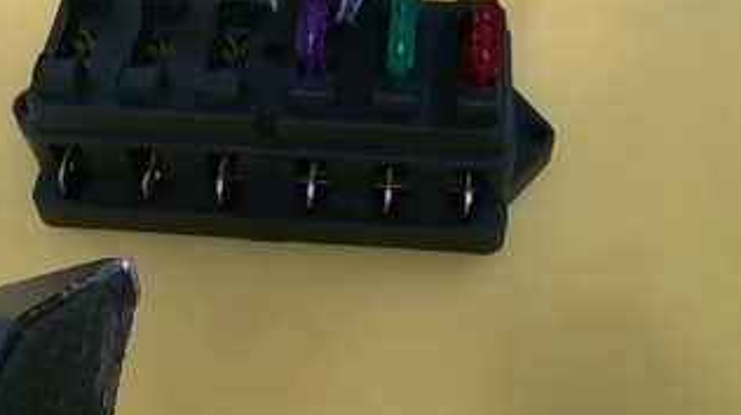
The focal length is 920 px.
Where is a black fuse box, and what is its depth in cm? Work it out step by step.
Location: (172, 113)
Opposite edges: (20, 96), (551, 130)
Size in the image = √((551 − 20)² + (130 − 96)²) = 532 px
Physical size ≈ 10.8 cm
Depth = focal length × physical size ÷ size in the image = 920 × 10.8 ÷ 532 = 18.7 cm
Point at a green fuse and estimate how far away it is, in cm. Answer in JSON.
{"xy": [406, 1], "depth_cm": 17.5}
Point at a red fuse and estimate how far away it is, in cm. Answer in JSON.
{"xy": [481, 55], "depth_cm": 17.0}
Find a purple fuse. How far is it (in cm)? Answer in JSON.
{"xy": [313, 29], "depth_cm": 17.4}
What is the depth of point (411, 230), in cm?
17.9
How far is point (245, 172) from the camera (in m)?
0.183
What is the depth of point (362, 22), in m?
0.180
